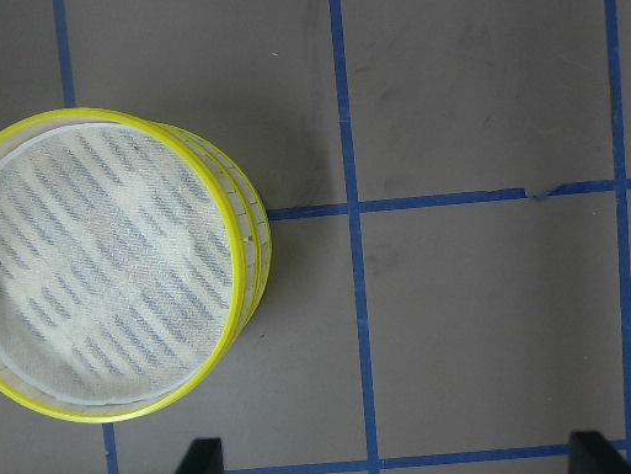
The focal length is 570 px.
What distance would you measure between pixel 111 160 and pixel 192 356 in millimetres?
161

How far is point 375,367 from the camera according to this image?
1.716ft

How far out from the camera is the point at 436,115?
0.500 m

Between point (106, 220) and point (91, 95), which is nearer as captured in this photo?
point (106, 220)

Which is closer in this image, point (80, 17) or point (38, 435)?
point (80, 17)

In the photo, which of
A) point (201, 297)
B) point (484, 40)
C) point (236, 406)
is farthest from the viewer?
point (236, 406)

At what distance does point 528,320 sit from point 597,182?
137mm

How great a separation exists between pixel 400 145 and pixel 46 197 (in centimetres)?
29.1

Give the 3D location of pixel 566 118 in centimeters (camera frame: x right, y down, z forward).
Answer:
(22.1, -10.4, 49.2)

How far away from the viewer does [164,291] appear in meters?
0.453

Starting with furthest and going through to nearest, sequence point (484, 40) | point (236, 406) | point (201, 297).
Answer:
1. point (236, 406)
2. point (484, 40)
3. point (201, 297)

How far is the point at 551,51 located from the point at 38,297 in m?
0.472

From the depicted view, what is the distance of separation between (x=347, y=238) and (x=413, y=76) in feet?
0.504

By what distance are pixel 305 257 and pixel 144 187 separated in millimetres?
153

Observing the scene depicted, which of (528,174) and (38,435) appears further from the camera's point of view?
(38,435)

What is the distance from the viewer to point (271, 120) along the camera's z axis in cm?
51.1

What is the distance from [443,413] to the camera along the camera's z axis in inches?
20.54

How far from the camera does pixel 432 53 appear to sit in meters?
0.495

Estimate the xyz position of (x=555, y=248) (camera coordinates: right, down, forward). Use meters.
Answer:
(0.215, 0.010, 0.502)

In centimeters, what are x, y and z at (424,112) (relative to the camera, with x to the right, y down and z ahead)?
(9.7, -11.0, 50.0)

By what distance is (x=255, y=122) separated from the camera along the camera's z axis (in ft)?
1.681

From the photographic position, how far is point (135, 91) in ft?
1.702

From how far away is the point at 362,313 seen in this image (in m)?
0.520
